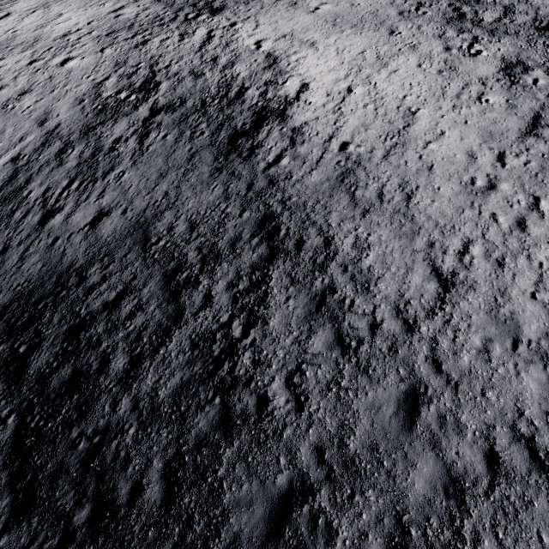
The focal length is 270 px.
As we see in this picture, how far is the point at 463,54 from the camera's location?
59.0 ft

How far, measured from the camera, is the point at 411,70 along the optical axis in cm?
1728

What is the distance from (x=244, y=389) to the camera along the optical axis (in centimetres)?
835

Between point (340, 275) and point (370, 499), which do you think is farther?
point (340, 275)

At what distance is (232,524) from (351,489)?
3.09 metres

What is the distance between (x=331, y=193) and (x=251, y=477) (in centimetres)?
1050

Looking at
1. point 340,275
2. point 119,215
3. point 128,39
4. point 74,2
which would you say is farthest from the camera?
point 74,2

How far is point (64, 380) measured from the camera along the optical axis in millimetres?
9609

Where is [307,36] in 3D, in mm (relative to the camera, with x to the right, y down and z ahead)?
(2547, -18360, 21172)

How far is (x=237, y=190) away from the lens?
12711 millimetres

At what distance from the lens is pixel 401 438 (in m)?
7.16

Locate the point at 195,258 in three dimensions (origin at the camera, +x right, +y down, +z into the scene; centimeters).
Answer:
(-321, -64, 1112)

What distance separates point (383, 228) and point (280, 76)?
45.1 ft

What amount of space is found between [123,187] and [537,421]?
58.5ft

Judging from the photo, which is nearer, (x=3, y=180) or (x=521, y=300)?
(x=521, y=300)

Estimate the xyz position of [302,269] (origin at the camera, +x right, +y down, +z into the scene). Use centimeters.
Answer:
(103, -17, 1018)

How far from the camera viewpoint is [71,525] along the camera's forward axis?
7.51 m

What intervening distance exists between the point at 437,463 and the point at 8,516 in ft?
39.5

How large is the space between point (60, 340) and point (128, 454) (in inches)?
206

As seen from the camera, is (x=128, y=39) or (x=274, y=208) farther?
(x=128, y=39)

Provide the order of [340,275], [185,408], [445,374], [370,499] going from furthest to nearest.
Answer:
[340,275]
[185,408]
[445,374]
[370,499]

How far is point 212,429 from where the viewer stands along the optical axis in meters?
7.97

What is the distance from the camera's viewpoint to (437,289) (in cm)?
914
